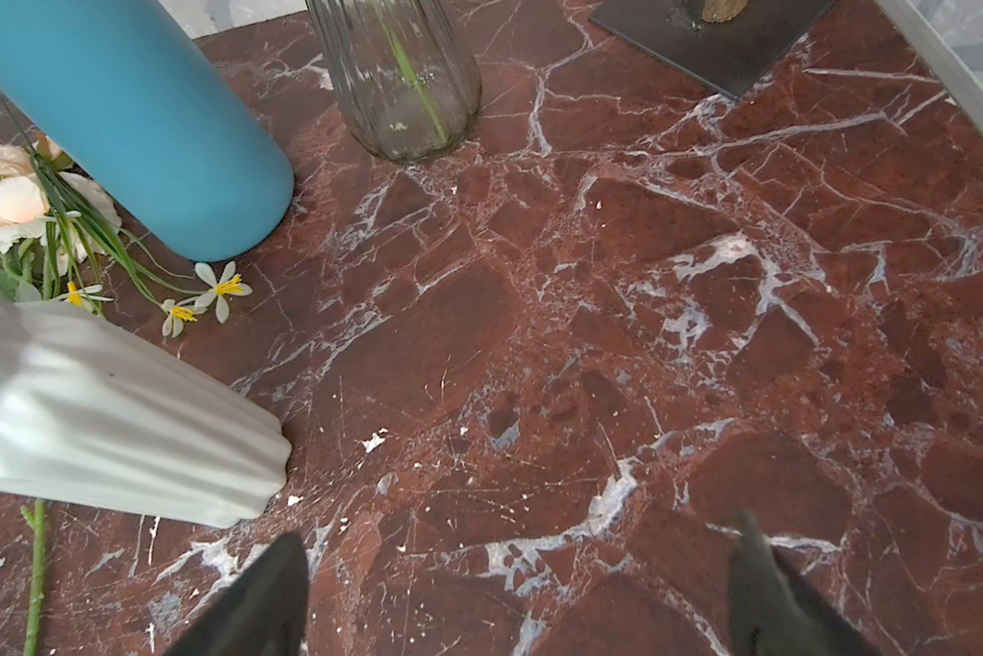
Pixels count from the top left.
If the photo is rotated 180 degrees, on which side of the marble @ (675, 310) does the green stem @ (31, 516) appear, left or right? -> right
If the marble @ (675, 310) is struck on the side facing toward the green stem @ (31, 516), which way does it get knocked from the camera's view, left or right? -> right
